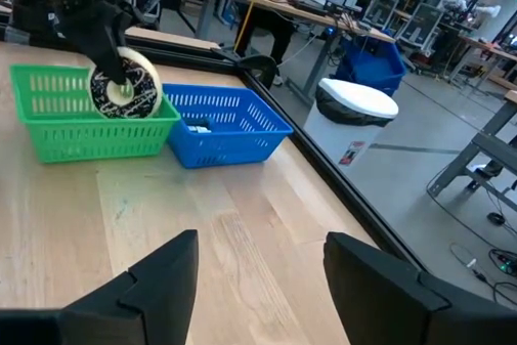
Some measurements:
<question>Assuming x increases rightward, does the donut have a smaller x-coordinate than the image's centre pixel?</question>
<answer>yes</answer>
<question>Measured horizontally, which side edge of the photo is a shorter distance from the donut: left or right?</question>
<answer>left</answer>
